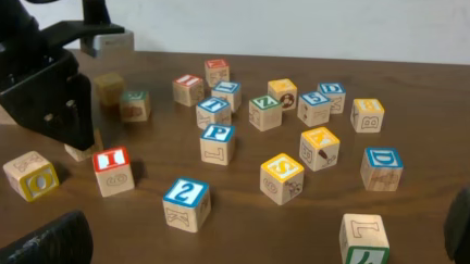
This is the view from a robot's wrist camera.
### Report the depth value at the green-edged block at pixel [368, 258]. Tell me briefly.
Somewhere near 25.6 centimetres.

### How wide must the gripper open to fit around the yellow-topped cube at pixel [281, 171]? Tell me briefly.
Around 4.1 centimetres, I'd say.

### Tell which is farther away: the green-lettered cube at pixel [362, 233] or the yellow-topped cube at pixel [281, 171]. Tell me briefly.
The yellow-topped cube is the farther one.

